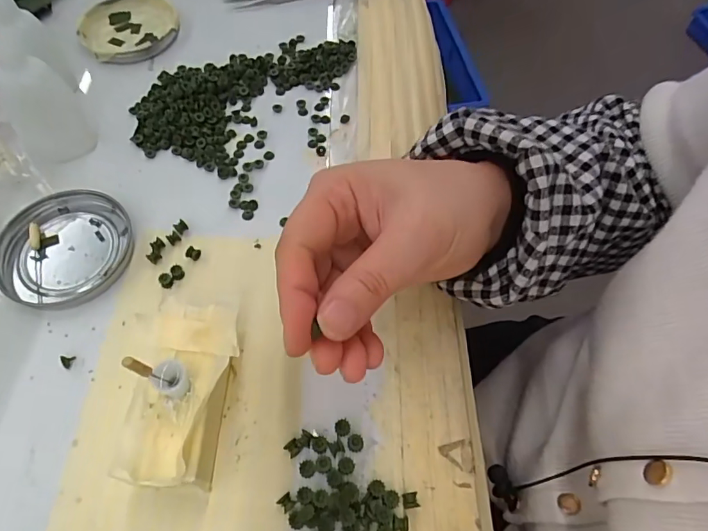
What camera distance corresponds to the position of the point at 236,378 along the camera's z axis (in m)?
0.237

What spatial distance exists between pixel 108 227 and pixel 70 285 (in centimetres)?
4.2

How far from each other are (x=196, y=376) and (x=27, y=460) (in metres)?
0.096

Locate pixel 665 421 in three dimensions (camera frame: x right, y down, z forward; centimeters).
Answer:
(12.9, 6.5, 20.8)

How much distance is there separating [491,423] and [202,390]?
0.227 m

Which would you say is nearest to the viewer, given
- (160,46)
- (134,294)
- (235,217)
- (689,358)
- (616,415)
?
(689,358)

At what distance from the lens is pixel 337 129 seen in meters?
0.331

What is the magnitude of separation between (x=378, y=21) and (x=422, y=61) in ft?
0.177

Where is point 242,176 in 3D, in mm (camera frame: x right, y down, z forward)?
(-74, -59, 302)

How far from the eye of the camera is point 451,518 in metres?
0.215

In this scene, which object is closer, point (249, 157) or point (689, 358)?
point (689, 358)

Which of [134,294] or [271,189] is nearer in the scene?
[134,294]

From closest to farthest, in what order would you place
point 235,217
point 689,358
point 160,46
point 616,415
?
point 689,358 → point 616,415 → point 235,217 → point 160,46

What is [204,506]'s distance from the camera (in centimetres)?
20.9

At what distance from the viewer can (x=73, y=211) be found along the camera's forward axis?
0.286m

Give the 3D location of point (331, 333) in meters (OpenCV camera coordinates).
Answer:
(-0.009, 0.025, 0.172)

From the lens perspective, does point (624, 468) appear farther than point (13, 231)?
No

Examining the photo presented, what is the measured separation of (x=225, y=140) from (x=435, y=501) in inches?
9.98

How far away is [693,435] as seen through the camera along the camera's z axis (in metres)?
0.197

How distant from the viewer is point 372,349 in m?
0.193

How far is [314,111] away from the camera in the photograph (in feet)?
1.114

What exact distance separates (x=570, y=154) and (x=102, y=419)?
282mm

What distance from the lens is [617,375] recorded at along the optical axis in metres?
0.237
